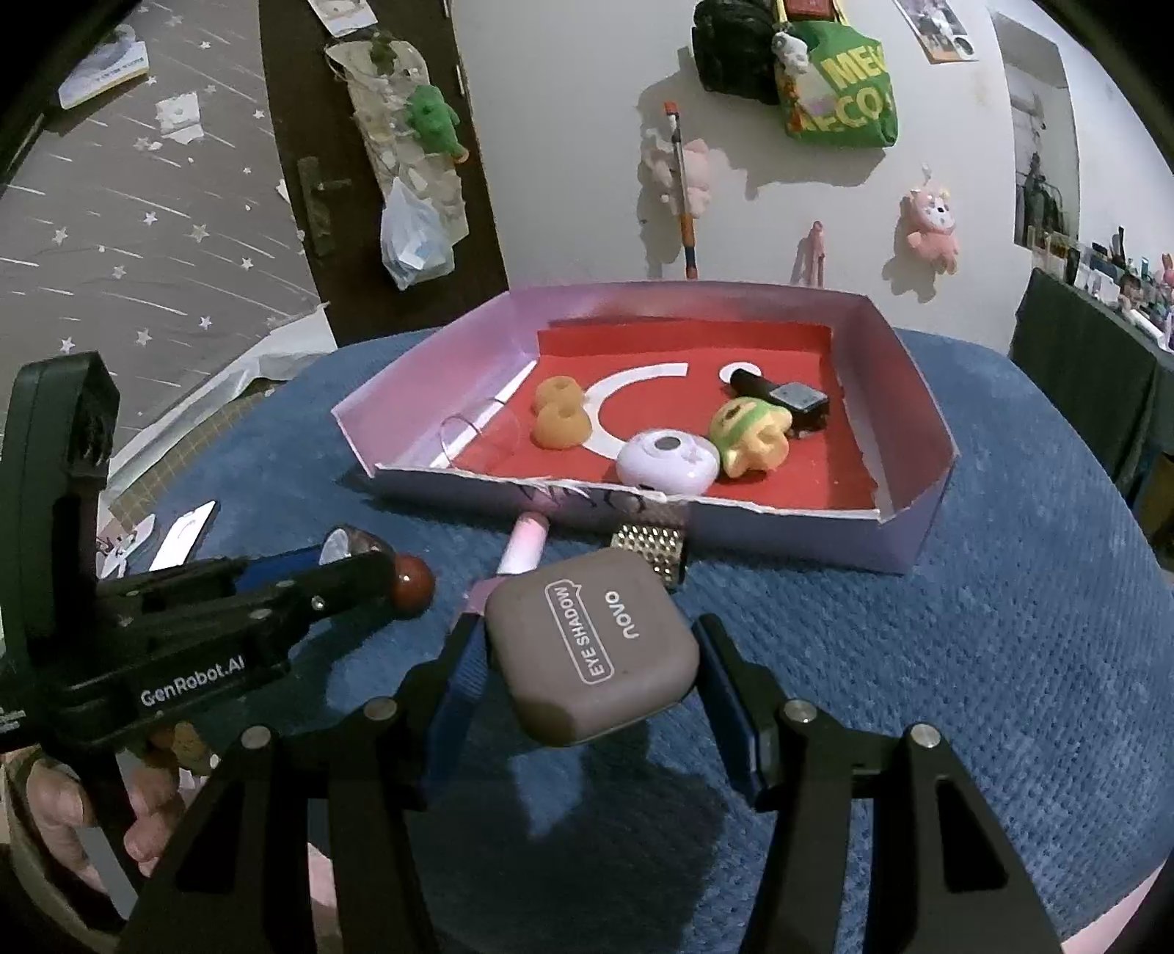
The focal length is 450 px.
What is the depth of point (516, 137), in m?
1.086
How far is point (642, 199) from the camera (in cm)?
114.3
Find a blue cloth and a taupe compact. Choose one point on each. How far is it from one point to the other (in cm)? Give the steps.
Blue cloth: pixel (662, 829), depth ≈ 11.8 cm
Taupe compact: pixel (593, 643), depth ≈ 10.4 cm
Difference across the image ≈ 7.5 cm
Depth difference = 11.8 − 10.4 = 1.4 cm
Straight-line distance = √(difference across the image² + depth difference²) = √(7.5² + 1.4²) = 7.6 cm
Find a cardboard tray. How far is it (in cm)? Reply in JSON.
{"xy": [486, 352], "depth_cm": 36.8}
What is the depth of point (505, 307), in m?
0.375
